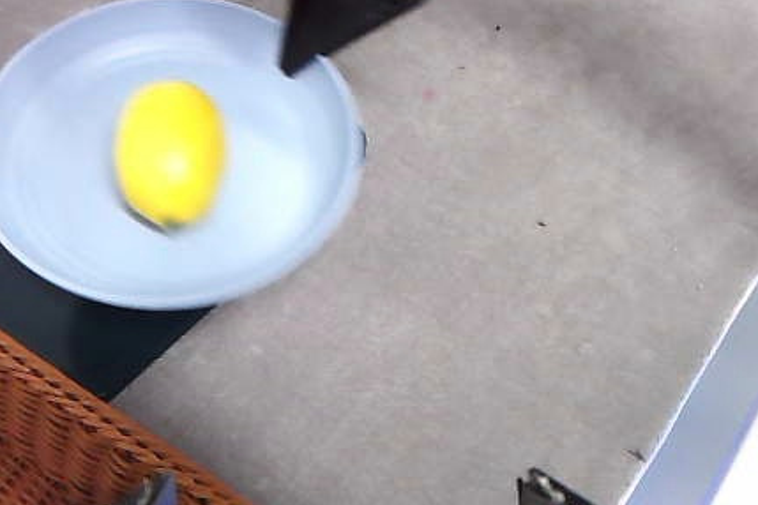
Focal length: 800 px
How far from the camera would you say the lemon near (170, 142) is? 47.5 cm
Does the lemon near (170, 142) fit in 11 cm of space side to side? yes
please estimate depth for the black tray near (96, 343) 46.5 cm
